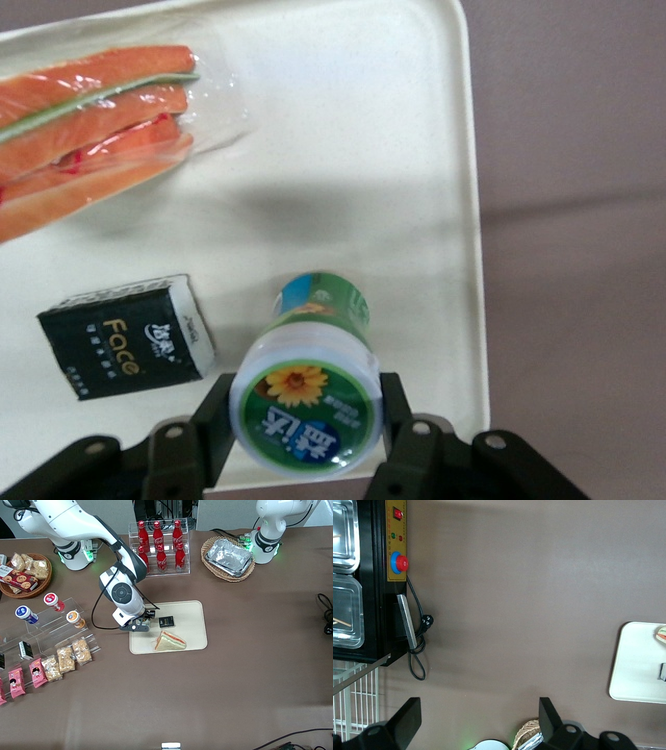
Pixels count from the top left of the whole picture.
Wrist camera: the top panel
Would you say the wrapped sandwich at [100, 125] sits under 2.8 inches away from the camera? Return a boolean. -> False
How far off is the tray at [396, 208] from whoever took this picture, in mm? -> 203
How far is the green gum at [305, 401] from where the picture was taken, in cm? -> 13.6
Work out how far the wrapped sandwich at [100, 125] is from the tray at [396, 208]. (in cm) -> 13.2
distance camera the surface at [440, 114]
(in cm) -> 18.8
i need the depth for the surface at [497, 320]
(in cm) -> 22.1
